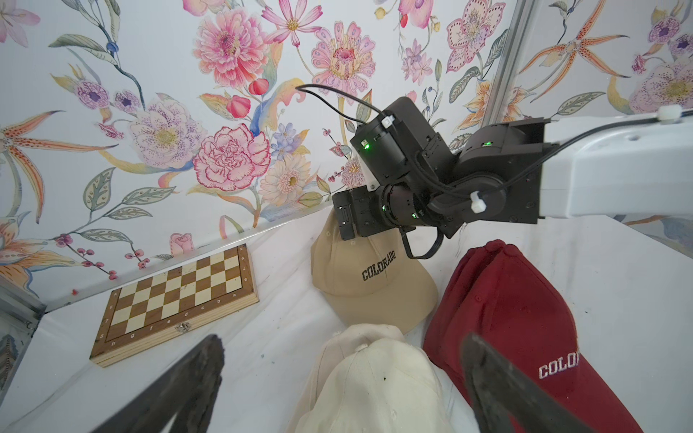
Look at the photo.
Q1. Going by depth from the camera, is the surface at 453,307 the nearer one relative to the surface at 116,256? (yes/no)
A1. yes

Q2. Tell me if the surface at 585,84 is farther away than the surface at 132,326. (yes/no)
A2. yes

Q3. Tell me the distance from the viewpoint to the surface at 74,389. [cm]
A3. Approximately 35.2 cm.

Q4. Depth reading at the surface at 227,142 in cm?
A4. It's 48.1 cm away.

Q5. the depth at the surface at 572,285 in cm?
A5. It's about 42.0 cm away.

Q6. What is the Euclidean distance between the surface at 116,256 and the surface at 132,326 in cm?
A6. Around 19.1 cm, point to point.

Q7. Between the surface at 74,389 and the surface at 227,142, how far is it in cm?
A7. About 42.4 cm, straight-line.

